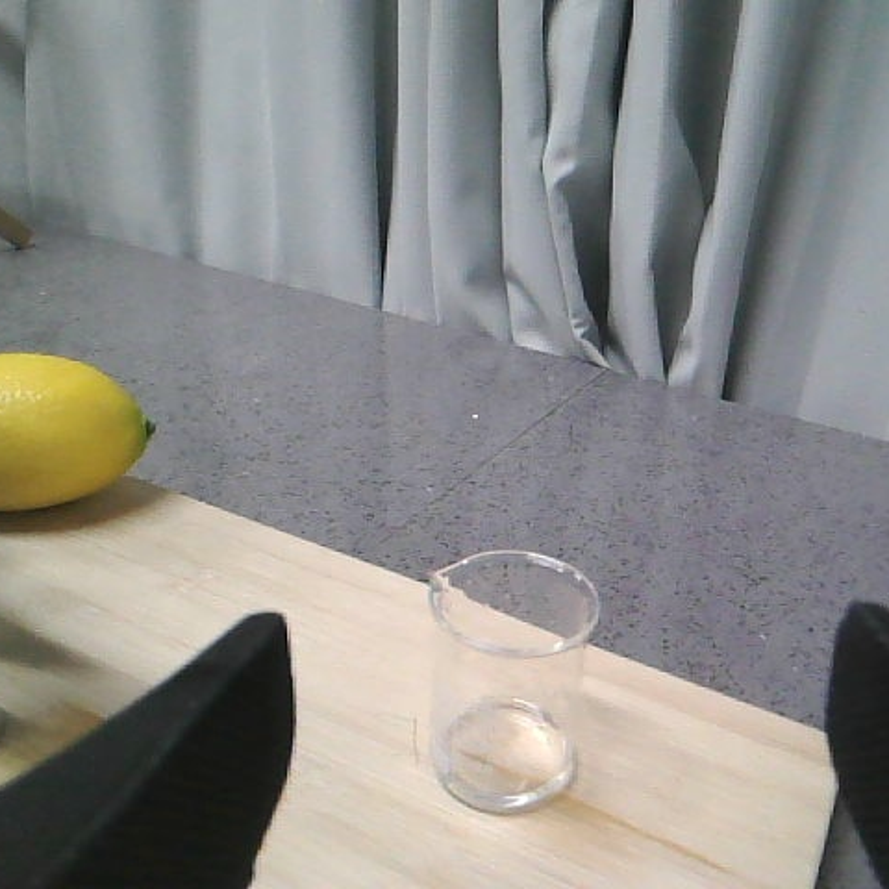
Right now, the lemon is 32 centimeters from the gripper tips.
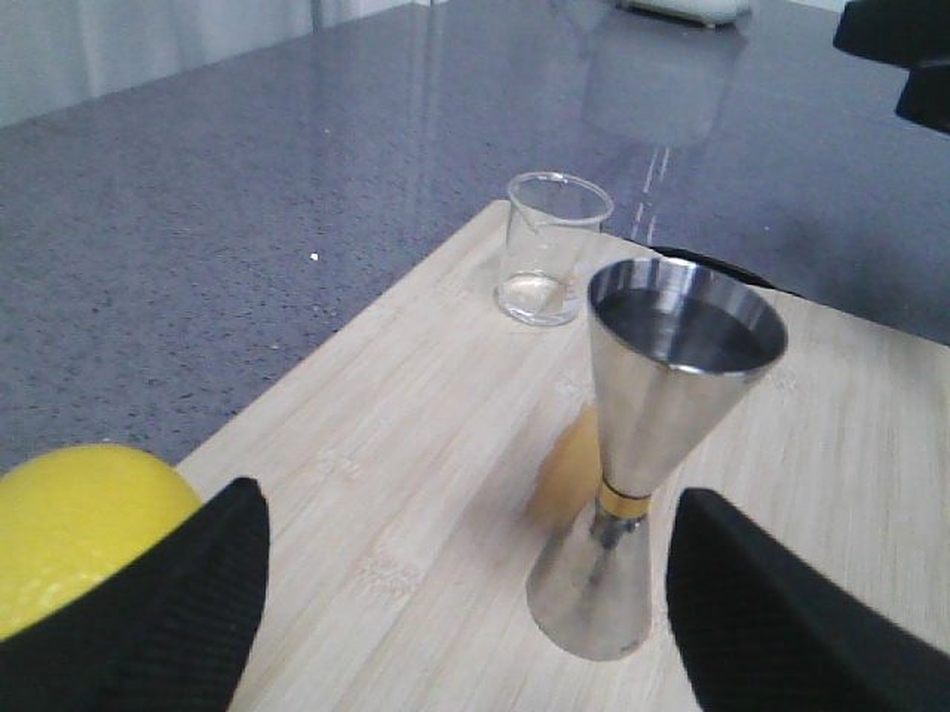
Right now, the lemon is 11 centimeters from the gripper tips.
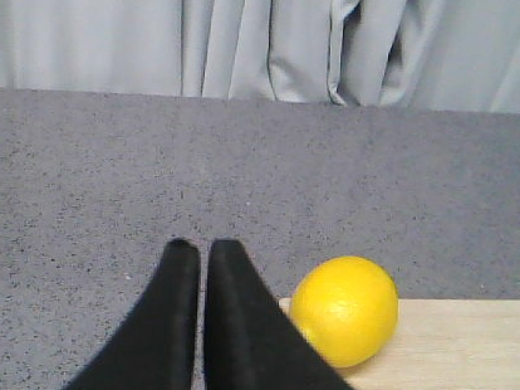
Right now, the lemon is 32 centimeters from the gripper tips.
